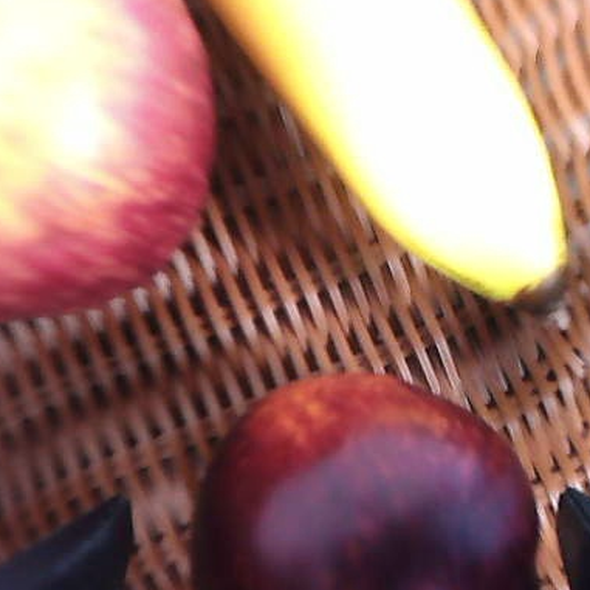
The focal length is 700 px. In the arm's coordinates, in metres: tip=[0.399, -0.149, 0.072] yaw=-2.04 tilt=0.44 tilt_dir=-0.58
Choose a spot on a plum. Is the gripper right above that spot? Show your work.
Plum: at (367, 544)
Spot straight below the gripper: (353, 512)
Error right in the picture ≈ 0.002 m
Error up in the picture ≈ -0.001 m
Picture right, in the arm's axes = (cos(yaw), sin(yaw)) = (cos(-2.04), sin(-2.04)) = (-0.452, -0.892)
Picture up, in the arm's axes = (-sin(yaw), cos(yaw)) = (0.892, -0.452)
Move = error right * picture right + error up * picture up = 0.002 * (-0.452, -0.892) + (-0.001) * (0.892, -0.452) = (-0.002, -0.001) m
Target = tip + move = (0.399, -0.149) + (-0.002, -0.001) = (0.397, -0.150) m
Distance to move = sqrt((-0.002)^2 + (-0.001)^2) = 0.002 m
Lined up (within 0.02 m)? 0.002 < 0.02, so yes
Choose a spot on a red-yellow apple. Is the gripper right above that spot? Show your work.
Red-yellow apple: at (11, 143)
Spot straight below the gripper: (353, 512)
Error right in the picture ≈ -0.046 m
Error up in the picture ≈ 0.053 m
Picture right, in the arm's axes = (cos(yaw), sin(yaw)) = (cos(-2.04), sin(-2.04)) = (-0.452, -0.892)
Picture up, in the arm's axes = (-sin(yaw), cos(yaw)) = (0.892, -0.452)
Move = error right * picture right + error up * picture up = -0.046 * (-0.452, -0.892) + 0.053 * (0.892, -0.452) = (0.068, 0.017) m
Target = tip + move = (0.399, -0.149) + (0.068, 0.017) = (0.467, -0.132) m
Distance to move = sqrt(0.068^2 + 0.017^2) = 0.070 m
Lined up (within 0.02 m)? 0.070 >= 0.02, so no
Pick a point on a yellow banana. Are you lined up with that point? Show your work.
Yellow banana: at (400, 126)
Spot straight below the gripper: (353, 512)
Error right in the picture ≈ 0.008 m
Error up in the picture ≈ 0.066 m
Picture right, in the arm's axes = (cos(yaw), sin(yaw)) = (cos(-2.04), sin(-2.04)) = (-0.452, -0.892)
Picture up, in the arm's axes = (-sin(yaw), cos(yaw)) = (0.892, -0.452)
Move = error right * picture right + error up * picture up = 0.008 * (-0.452, -0.892) + 0.066 * (0.892, -0.452) = (0.055, -0.037) m
Target = tip + move = (0.399, -0.149) + (0.055, -0.037) = (0.454, -0.186) m
Distance to move = sqrt(0.055^2 + (-0.037)^2) = 0.066 m
Lined up (within 0.02 m)? 0.066 >= 0.02, so no
